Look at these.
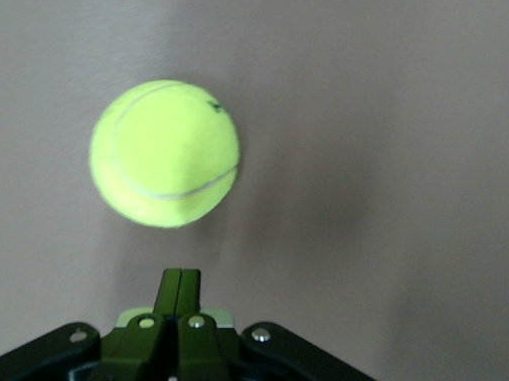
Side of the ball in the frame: left.
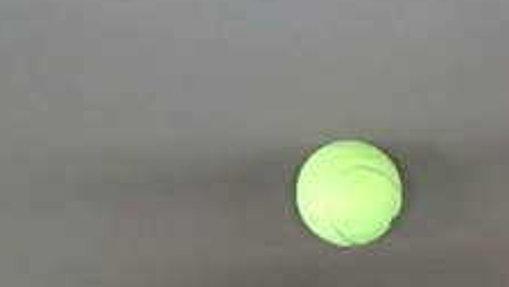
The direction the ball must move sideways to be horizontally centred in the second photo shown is left.
